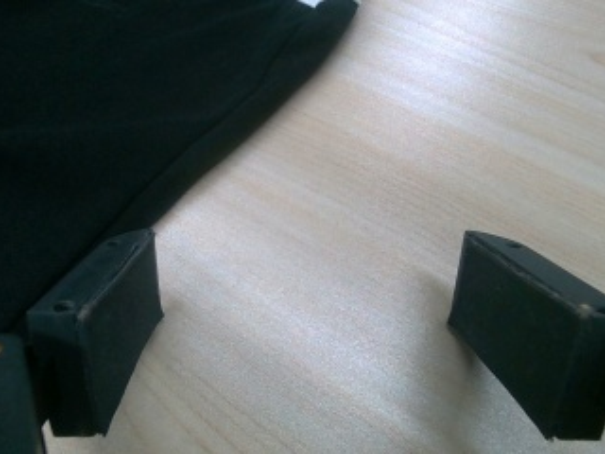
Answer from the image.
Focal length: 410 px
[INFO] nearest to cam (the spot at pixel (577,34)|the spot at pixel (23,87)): spot at pixel (23,87)
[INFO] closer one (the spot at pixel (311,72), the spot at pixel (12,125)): spot at pixel (12,125)
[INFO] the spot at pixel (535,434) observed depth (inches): 4.2
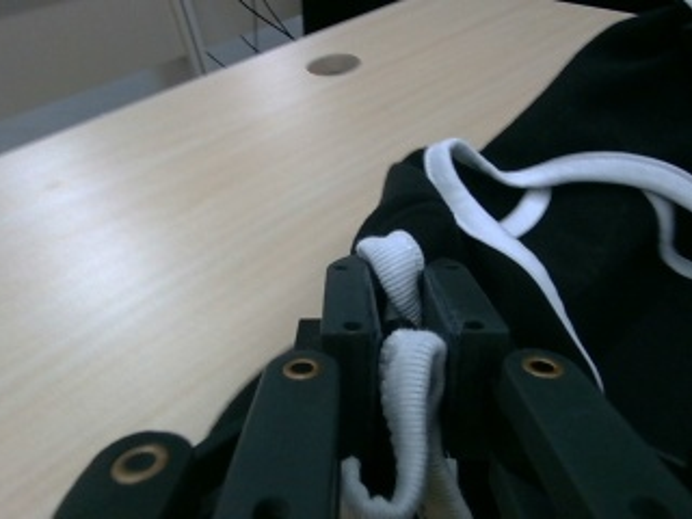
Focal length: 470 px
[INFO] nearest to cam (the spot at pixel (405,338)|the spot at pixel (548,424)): spot at pixel (548,424)
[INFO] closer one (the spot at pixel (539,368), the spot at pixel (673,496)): spot at pixel (673,496)
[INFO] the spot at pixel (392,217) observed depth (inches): 5.7
